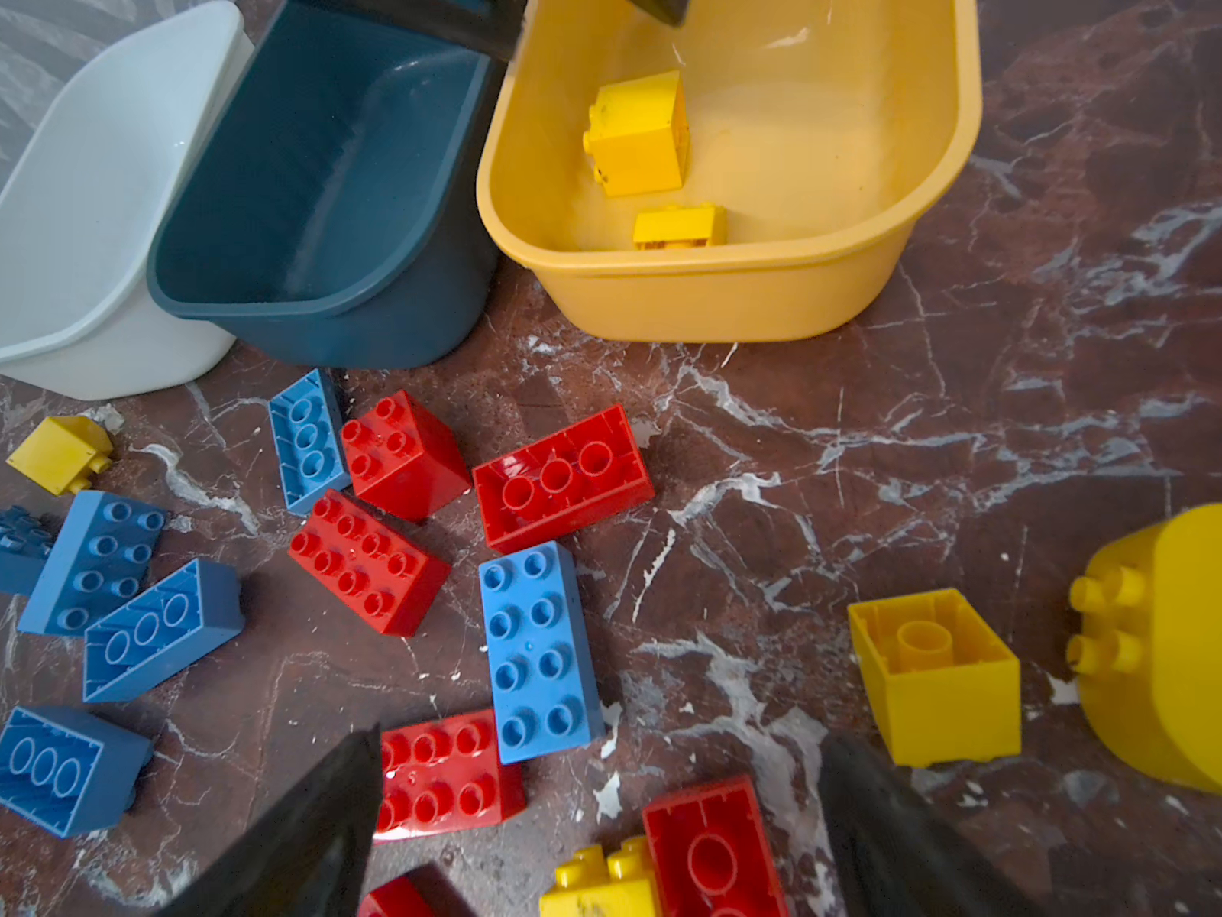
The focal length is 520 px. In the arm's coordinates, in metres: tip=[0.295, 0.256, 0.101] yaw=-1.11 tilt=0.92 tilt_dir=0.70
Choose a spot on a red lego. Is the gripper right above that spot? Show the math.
Red lego: at (712, 849)
Where the gripper would land: (668, 734)
Gap right in the picture: about 0.014 m
Gap up in the picture: about -0.026 m
Picture right, in the arm's axes = (cos(yaw), sin(yaw)) = (cos(-1.11), sin(-1.11)) = (0.445, -0.896)
Picture up, in the arm's axes = (-sin(yaw), cos(yaw)) = (0.896, 0.445)
Move = gap right * picture right + gap up * picture up = 0.014 * (0.445, -0.896) + (-0.026) * (0.896, 0.445) = (-0.017, -0.024) m
Goal = tip + move = (0.295, 0.256) + (-0.017, -0.024) = (0.278, 0.232) m
Length of the move = sqrt((-0.017)^2 + (-0.024)^2) = 0.029 m
Lined up (within 0.02 m)? 0.029 >= 0.02, so no
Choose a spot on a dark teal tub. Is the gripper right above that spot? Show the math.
Dark teal tub: at (323, 182)
Where the gripper would land: (668, 734)
Gap right in the picture: about -0.197 m
Gap up in the picture: about 0.292 m
Picture right, in the arm's axes = (cos(yaw), sin(yaw)) = (cos(-1.11), sin(-1.11)) = (0.445, -0.896)
Picture up, in the arm's axes = (-sin(yaw), cos(yaw)) = (0.896, 0.445)
Move = gap right * picture right + gap up * picture up = -0.197 * (0.445, -0.896) + 0.292 * (0.896, 0.445) = (0.174, 0.306) m
Goal = tip + move = (0.295, 0.256) + (0.174, 0.306) = (0.469, 0.562) m
Length of the move = sqrt(0.174^2 + 0.306^2) = 0.352 m
Lined up (within 0.02 m)? 0.352 >= 0.02, so no
